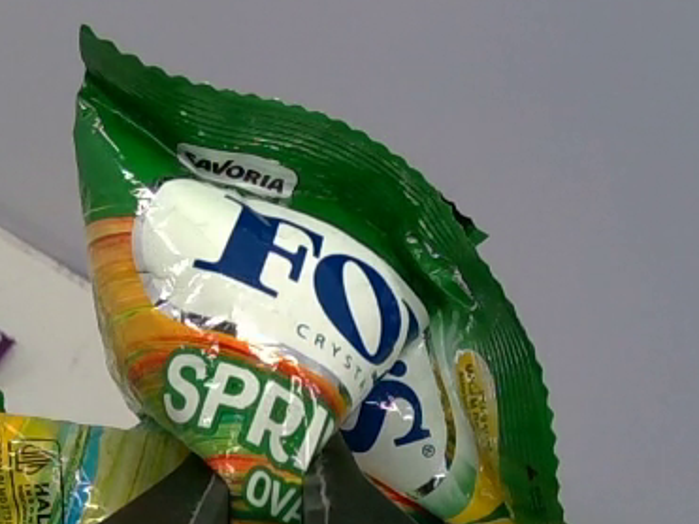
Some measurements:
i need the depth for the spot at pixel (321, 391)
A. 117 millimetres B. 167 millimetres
A

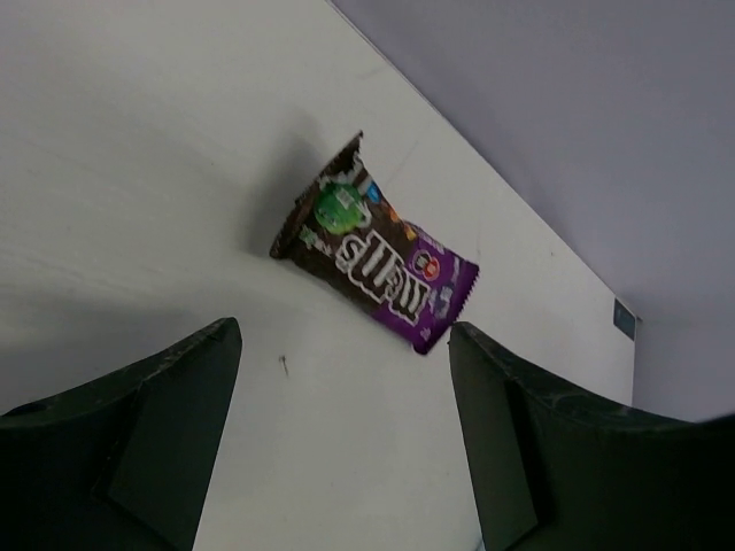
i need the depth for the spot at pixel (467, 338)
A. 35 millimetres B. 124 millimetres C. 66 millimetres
B

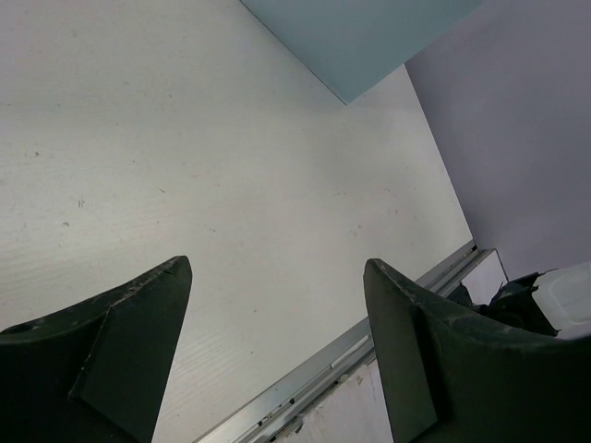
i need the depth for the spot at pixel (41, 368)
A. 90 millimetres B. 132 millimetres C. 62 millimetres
C

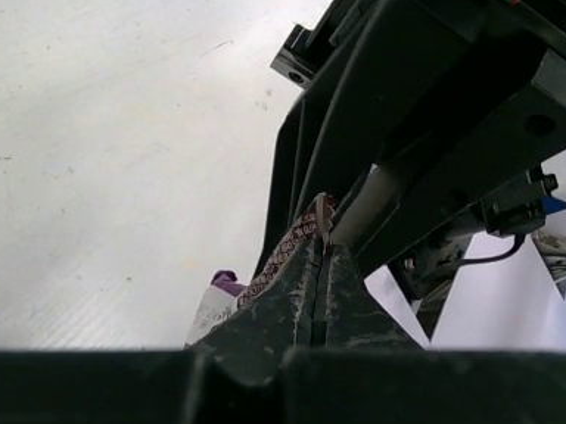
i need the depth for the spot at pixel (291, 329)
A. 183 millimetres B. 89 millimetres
B

